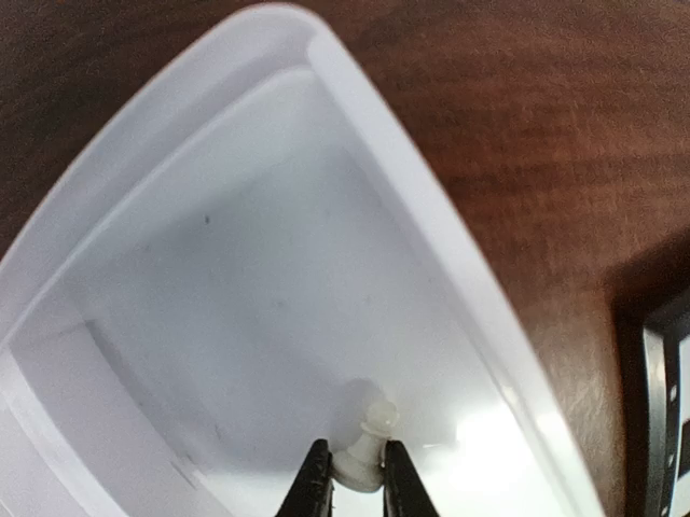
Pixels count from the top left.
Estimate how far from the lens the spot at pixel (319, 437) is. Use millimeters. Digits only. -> 97
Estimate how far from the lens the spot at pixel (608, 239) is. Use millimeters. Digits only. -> 90
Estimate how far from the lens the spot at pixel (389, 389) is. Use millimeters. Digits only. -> 94
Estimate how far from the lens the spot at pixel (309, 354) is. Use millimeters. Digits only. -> 94
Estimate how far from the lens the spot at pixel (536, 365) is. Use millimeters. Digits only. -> 53
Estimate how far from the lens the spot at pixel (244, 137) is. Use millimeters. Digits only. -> 64
